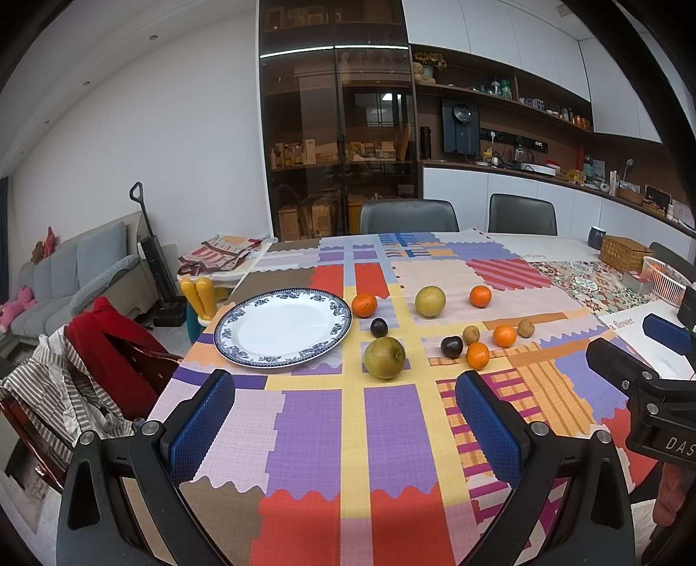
Let me know the depth of pixel [313, 482]. -> approximately 192 mm
What's the range from the camera to pixel [202, 347]? -> approximately 363 mm
Depth estimate for pixel [328, 400], please. -> approximately 280 mm
In terms of distance to the camera, which is greater: pixel [335, 405] or pixel [215, 203]? -> pixel [215, 203]
From the viewpoint of this shot, is pixel [289, 401] under 410 mm away? Answer yes or no. -> yes
Depth estimate for pixel [443, 343], please. -> approximately 324 mm
Length of the straight line joining pixel [328, 400] and pixel [202, 347]? -> approximately 219 mm
